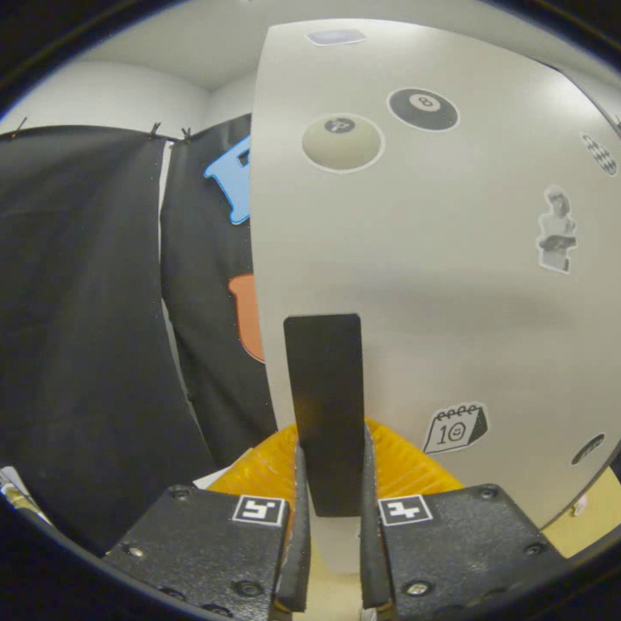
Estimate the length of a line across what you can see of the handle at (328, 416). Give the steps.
Real span ≈ 3.1 cm
Edge pixels: (295, 418), (364, 414)
Span in pixels = √((364 − 295)² + (418 − 414)²) = 69 px
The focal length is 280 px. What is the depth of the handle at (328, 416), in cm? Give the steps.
Distance from the camera = focal length × real span ÷ span in pixels = 280 × 3.1 ÷ 69 = 12.6 cm
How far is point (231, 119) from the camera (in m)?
0.747
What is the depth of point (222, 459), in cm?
88.3
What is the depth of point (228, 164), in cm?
76.5
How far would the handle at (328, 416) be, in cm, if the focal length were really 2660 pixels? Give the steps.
Distance from the camera = focal length × real span ÷ span in pixels = 2660 × 3.1 ÷ 69 = 119.5 cm
